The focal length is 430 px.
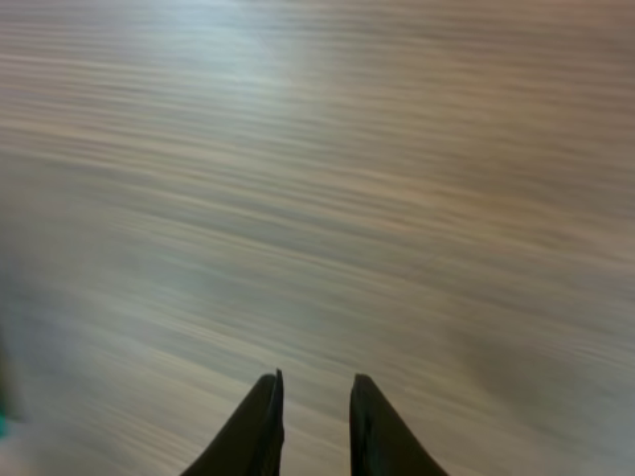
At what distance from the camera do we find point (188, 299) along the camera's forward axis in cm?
17.4

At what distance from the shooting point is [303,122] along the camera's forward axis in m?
0.133

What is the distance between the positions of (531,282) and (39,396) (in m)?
0.261

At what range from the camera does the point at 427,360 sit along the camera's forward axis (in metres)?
0.142

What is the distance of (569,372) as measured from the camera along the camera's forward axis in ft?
0.414

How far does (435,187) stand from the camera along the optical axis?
0.124 m

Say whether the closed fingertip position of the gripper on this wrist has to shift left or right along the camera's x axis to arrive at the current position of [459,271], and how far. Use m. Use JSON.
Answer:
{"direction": "right", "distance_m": 0.043}

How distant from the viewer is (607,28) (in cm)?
9.8

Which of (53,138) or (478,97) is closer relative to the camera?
(478,97)

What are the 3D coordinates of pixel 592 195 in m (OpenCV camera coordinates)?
(0.071, -0.011, 0.110)

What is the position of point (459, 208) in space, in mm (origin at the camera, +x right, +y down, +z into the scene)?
(41, -9, 123)

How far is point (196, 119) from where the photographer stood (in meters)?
0.146

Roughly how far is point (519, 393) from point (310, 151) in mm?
100

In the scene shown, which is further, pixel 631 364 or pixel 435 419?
pixel 435 419

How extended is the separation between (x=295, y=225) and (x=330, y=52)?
55mm

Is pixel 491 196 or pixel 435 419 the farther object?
pixel 435 419

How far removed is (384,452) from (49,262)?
0.638 ft

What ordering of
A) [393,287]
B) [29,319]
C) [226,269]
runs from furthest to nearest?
[29,319], [226,269], [393,287]

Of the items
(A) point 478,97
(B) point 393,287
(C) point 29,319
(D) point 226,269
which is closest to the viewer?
(A) point 478,97

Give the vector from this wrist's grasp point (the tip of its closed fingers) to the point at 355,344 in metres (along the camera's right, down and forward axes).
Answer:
(0.014, 0.003, 0.056)

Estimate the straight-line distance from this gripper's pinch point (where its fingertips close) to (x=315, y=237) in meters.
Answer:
0.060

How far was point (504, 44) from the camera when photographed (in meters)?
0.107

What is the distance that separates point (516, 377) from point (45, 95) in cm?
20.0

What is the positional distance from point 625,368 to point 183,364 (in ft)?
0.529

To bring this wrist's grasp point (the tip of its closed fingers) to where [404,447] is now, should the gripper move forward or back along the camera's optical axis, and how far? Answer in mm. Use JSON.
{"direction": "back", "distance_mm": 32}

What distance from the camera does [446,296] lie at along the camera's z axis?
0.436 ft

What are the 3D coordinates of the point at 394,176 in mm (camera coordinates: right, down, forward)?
(23, -18, 127)
